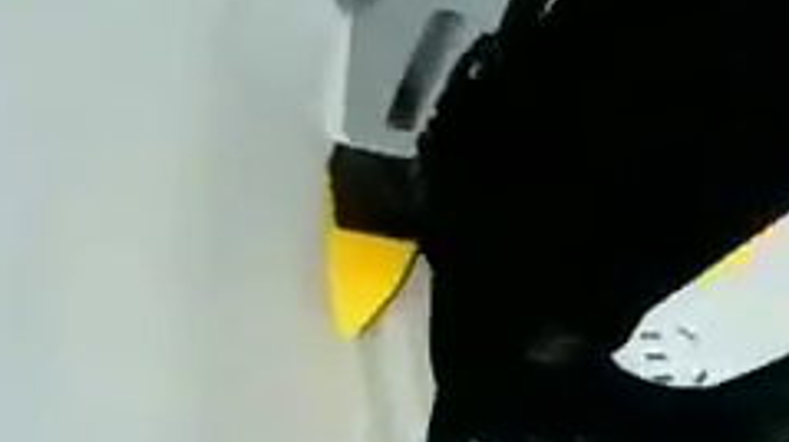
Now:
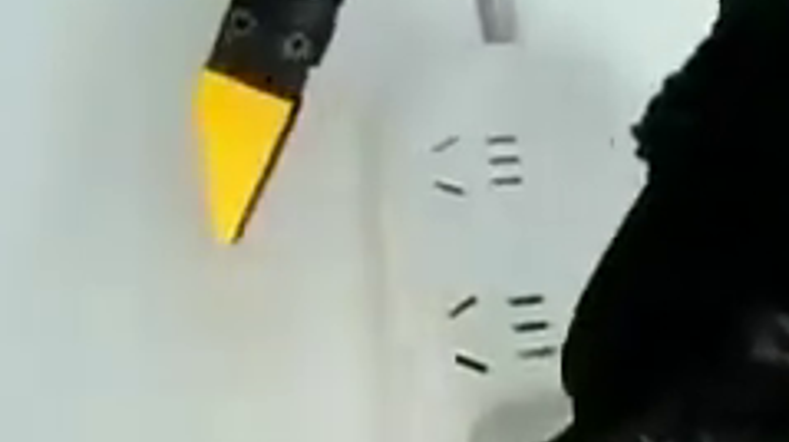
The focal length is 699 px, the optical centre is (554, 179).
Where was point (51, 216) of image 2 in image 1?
[70, 296]
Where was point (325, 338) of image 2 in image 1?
[329, 392]
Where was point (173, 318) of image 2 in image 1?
[189, 383]
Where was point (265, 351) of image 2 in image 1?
[275, 408]
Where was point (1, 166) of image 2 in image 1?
[20, 252]
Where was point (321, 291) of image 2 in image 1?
[323, 350]
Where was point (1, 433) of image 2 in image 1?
out of view
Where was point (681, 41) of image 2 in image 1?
hidden
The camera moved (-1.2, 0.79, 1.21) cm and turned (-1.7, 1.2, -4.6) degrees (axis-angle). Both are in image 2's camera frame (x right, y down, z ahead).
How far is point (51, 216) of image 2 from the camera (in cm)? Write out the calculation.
Same point in image 1: (70, 296)
Lens distortion: too large to triangulate
Depth by eye ≈ 15.3 cm
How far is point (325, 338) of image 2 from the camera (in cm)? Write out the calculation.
Same point in image 1: (329, 392)
Lens distortion: too large to triangulate
Depth by eye ≈ 16.6 cm
